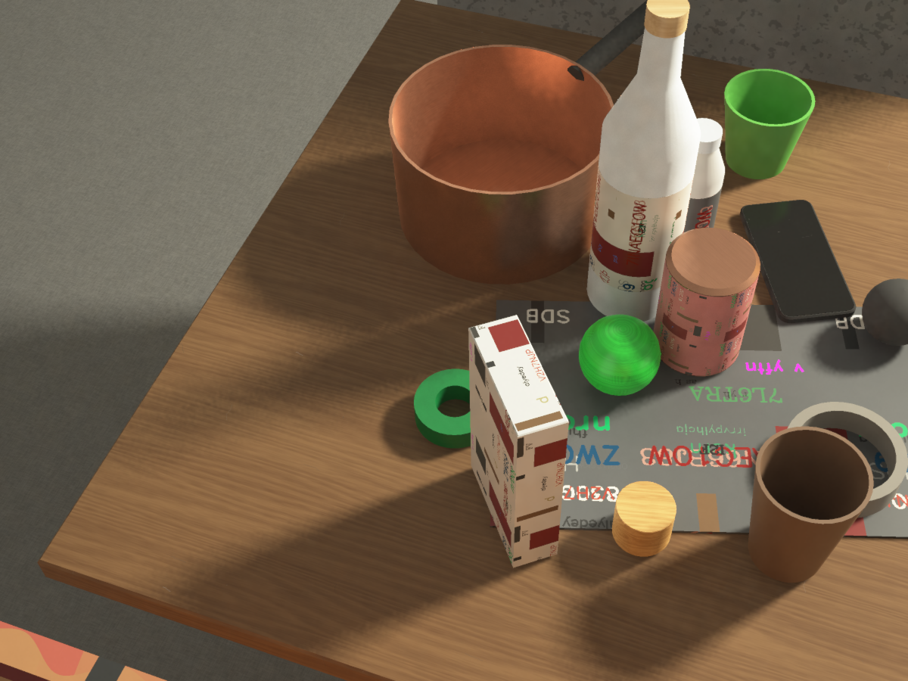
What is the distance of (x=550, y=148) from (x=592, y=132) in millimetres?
74

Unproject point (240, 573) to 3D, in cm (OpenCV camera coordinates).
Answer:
(-16.2, 17.6, 91.8)

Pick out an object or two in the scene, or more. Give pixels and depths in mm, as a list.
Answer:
- ball (620, 355): 964 mm
- can (705, 300): 945 mm

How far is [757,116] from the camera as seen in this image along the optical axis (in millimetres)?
1192

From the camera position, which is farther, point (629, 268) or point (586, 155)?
point (586, 155)

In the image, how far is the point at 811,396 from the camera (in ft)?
3.306

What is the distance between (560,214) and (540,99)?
0.570 feet

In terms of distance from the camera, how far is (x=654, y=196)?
94.5 cm

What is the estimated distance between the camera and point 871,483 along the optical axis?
0.831m

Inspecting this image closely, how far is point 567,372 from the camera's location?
102.9 centimetres

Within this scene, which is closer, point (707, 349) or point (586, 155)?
point (707, 349)

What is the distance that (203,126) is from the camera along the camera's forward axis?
2.317 metres

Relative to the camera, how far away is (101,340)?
1.987 meters

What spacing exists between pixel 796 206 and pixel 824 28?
0.342 m

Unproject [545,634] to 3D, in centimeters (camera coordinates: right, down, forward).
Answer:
(6.6, 21.3, 88.2)

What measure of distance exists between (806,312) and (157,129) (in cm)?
157.7

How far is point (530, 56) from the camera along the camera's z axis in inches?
44.65
